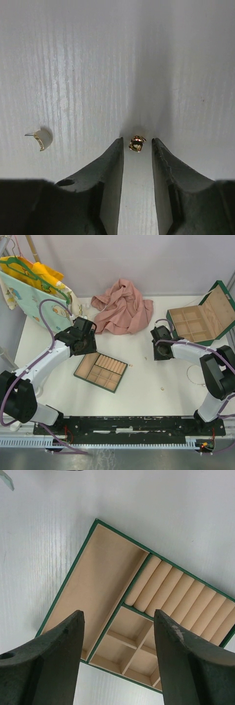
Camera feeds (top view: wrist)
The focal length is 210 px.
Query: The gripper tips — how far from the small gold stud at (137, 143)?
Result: 0.1 cm in a straight line.
